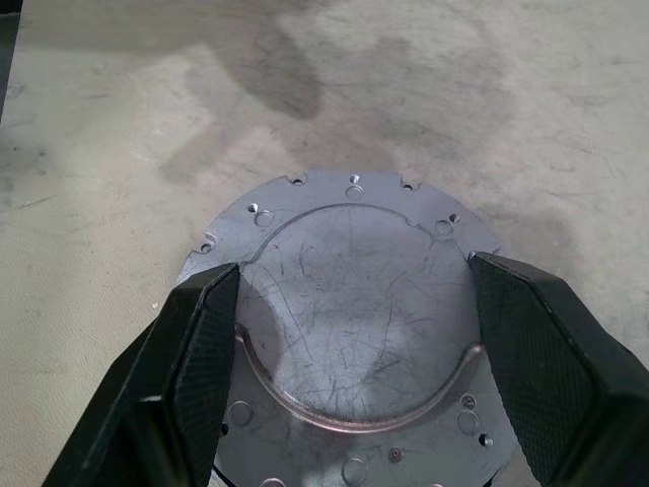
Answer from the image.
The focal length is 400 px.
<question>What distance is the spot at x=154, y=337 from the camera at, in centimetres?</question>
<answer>6.9 cm</answer>
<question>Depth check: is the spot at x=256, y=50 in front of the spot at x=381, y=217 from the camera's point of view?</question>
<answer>nope</answer>
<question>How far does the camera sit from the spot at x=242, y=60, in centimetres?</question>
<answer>18.9 cm</answer>
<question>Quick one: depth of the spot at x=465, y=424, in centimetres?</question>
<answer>8.7 cm</answer>
